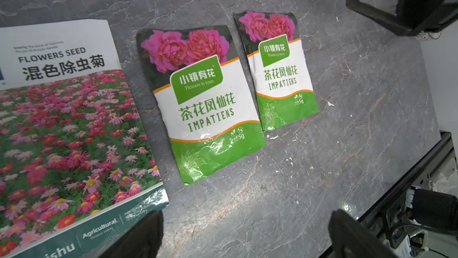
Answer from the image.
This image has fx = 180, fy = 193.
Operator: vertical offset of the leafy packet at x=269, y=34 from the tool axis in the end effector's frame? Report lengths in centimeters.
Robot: Go 6.4 centimeters up.
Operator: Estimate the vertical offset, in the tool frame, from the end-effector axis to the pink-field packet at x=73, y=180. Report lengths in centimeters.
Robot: It's 2.3 centimeters down in the gripper's frame.
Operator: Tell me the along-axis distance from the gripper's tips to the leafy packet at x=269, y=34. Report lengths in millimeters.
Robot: 206 millimeters from the fingertips.
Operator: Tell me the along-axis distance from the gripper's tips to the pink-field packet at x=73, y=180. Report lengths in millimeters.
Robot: 45 millimeters from the fingertips.
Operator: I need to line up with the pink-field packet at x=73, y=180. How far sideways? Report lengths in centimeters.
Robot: Probably 13.7 centimeters to the left.
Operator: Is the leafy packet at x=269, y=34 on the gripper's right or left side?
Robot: Looks like right.
